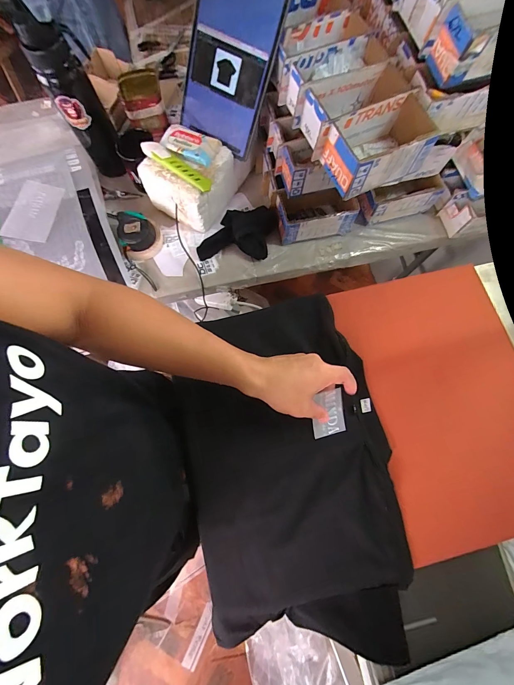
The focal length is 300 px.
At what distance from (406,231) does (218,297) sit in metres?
0.458

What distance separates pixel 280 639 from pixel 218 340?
1.183 m

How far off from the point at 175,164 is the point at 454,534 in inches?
29.23

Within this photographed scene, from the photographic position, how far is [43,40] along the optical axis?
477 mm

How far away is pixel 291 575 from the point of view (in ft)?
1.243

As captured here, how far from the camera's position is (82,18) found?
879mm

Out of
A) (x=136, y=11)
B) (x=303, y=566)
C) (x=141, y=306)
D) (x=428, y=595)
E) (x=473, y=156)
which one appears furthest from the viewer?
(x=136, y=11)

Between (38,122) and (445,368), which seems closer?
(445,368)

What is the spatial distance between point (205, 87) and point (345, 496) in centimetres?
74.3

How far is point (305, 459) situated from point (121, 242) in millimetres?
536

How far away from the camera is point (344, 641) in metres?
0.462

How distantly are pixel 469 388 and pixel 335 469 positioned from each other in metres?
0.261

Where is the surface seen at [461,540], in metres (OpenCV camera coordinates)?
(0.272, 0.264, 0.396)

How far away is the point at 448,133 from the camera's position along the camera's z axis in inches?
21.44

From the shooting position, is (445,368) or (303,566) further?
(445,368)

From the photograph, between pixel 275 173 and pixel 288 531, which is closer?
pixel 288 531

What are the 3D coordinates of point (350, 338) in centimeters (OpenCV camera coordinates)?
(14.9, -0.6, 47.5)

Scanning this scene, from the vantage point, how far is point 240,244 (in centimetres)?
62.6

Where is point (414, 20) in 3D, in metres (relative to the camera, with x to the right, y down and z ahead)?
(0.251, -0.514, 0.476)

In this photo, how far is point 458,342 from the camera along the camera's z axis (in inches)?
19.35

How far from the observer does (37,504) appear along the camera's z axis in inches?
7.03

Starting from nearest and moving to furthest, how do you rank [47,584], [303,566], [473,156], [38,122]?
[47,584], [303,566], [473,156], [38,122]

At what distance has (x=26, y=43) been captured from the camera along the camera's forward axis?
1.509ft
